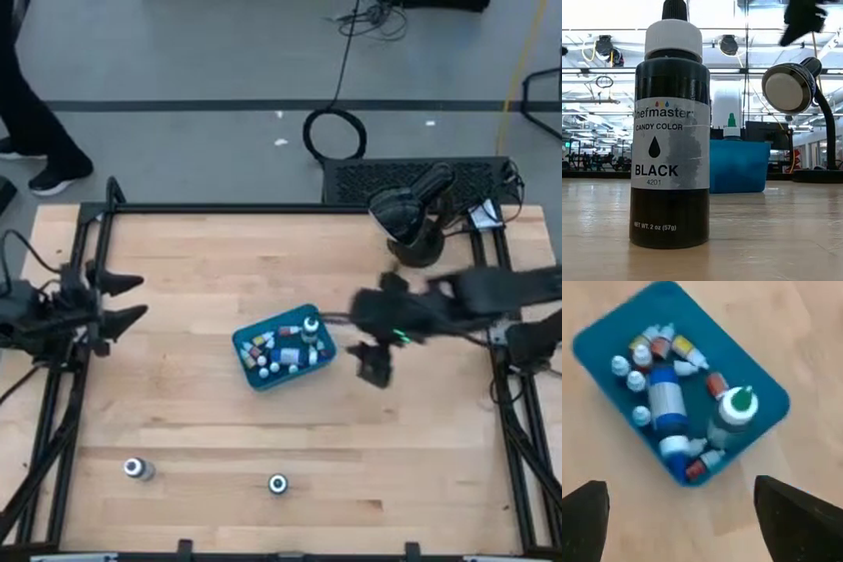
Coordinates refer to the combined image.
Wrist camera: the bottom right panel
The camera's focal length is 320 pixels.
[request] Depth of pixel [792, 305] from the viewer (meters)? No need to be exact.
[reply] ~0.41m
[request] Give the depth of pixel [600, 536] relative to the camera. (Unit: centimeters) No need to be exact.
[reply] ~9cm
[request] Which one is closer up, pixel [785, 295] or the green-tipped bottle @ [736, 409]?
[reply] the green-tipped bottle @ [736, 409]
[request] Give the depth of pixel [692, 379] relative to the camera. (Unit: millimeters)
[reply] ~355mm
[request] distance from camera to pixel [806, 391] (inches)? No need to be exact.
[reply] ~15in
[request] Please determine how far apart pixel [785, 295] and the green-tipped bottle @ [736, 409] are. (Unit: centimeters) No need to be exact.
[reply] ~23cm
